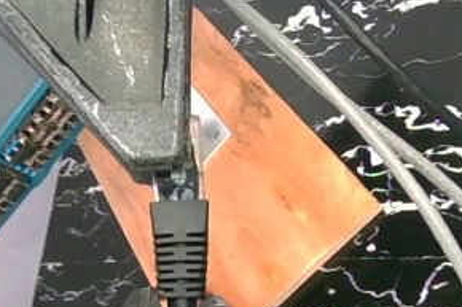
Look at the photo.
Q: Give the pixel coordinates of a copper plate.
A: (290,172)
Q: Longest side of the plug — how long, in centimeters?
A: 2 centimetres.
